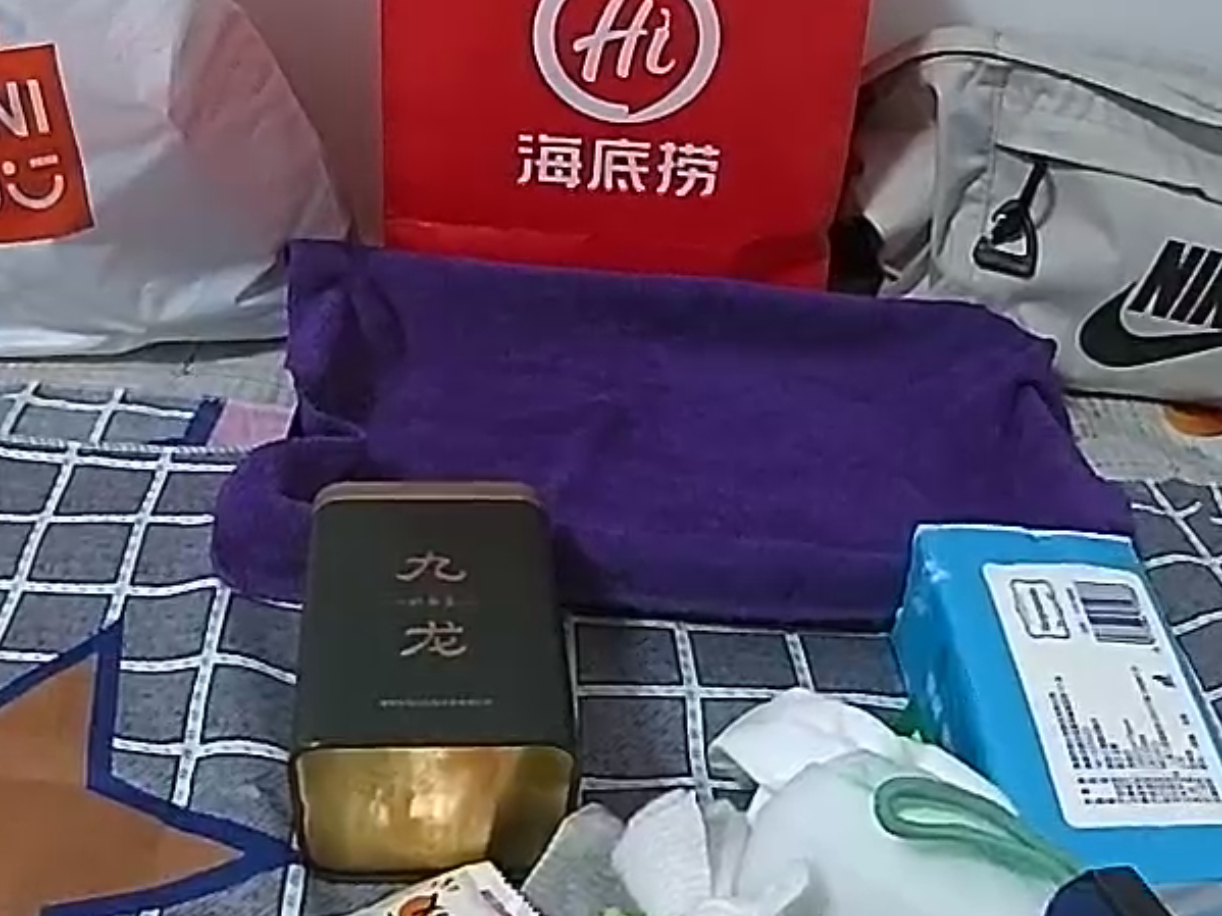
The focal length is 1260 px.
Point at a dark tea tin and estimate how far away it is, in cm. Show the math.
Position in the image: (435, 662)
Edge pixels: (296, 681), (572, 681)
Apparent size = 572 - 296 = 276 px
True size ≈ 7.8 cm
Depth = focal length · true size / apparent size = 1260 · 7.8 / 276 = 35.6 cm
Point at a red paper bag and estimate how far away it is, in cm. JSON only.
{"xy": [629, 17], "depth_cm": 53.6}
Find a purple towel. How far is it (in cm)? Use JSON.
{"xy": [662, 431], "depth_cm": 55.6}
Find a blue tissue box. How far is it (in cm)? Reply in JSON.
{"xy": [1080, 694], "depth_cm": 36.2}
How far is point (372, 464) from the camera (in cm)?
52.6
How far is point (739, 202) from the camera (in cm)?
59.0
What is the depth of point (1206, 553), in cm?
50.8
